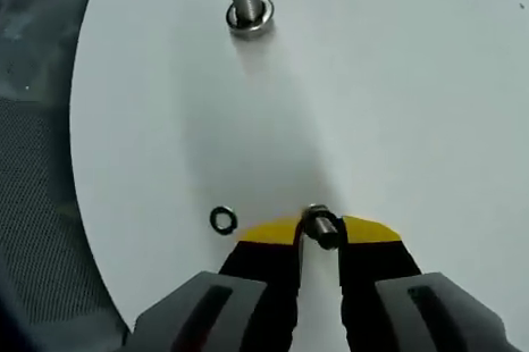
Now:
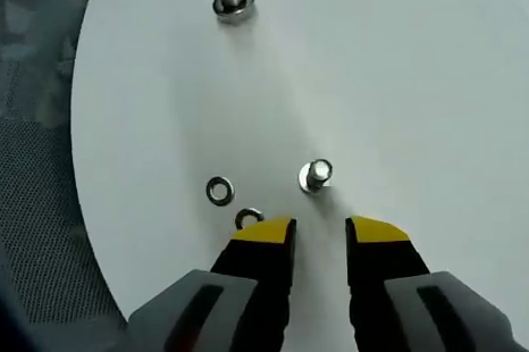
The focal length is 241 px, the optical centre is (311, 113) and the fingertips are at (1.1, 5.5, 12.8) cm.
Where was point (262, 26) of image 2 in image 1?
[279, 43]
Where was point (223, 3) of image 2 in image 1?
[237, 16]
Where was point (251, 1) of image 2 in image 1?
[269, 16]
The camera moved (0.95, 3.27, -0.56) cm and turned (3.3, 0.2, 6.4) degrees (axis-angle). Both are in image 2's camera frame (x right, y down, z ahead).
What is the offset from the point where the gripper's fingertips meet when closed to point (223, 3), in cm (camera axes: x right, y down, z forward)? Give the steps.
Match in image 1: (237, 16)
Lens distortion: too large to triangulate
Depth ≈ 17.4 cm
Right of the camera ≈ -7.3 cm
Down from the camera ≈ -9.0 cm
From the fingertips = (right, down, depth) - fingertips = (-7.3, -9.0, 17.4) - (1.1, 5.5, 12.8) = (-8.4, -14.5, 4.6) cm
Would closing now pinch that exact spot? no
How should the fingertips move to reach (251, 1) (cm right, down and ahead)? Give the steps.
Match in image 1: (269, 16)
Lens distortion: too large to triangulate
Depth ≈ 17.7 cm
Right of the camera ≈ -4.9 cm
Down from the camera ≈ -9.1 cm
From the fingertips = (right, down, depth) - fingertips = (-4.9, -9.1, 17.7) - (1.1, 5.5, 12.8) = (-6.0, -14.6, 4.9) cm
Would closing now pinch that exact spot? no
